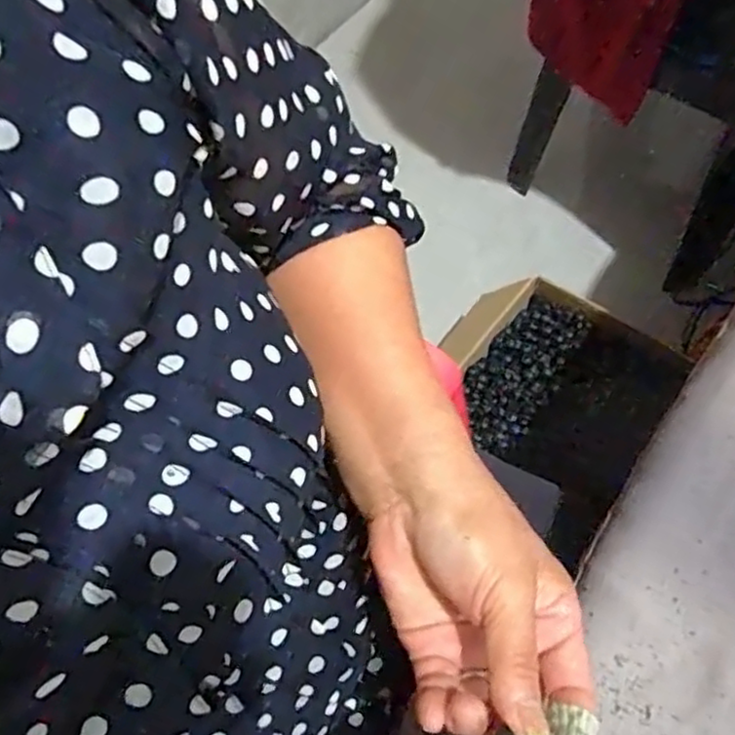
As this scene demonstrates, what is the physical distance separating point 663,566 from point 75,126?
318 millimetres

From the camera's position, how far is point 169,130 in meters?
0.204

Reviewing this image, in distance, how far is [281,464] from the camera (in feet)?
0.796

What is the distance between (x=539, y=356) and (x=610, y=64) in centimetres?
37.9

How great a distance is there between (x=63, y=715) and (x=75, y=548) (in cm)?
4.9

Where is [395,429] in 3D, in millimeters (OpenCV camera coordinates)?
(13, 28, 298)

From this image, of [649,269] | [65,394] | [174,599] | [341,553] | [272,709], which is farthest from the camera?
[649,269]

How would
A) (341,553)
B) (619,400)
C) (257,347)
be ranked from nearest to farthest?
(257,347)
(341,553)
(619,400)

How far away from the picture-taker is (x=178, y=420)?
0.726ft

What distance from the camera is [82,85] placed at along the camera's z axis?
0.594 ft

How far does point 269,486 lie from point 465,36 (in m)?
1.376

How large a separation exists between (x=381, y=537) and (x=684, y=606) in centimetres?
16.2

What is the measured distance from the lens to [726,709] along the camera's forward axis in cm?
30.5

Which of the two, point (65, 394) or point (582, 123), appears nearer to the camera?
point (65, 394)

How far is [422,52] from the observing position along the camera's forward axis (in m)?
1.415

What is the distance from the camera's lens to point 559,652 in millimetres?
276

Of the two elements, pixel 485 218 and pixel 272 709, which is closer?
pixel 272 709

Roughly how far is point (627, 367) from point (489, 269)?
1.194 ft

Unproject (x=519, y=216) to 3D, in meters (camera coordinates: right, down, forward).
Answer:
(0.251, -0.246, 1.129)

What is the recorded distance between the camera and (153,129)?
198 millimetres

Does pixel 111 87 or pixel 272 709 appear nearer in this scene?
pixel 111 87

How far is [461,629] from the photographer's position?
0.291 meters

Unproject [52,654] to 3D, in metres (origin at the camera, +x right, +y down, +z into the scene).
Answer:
(-0.092, 0.084, 0.198)
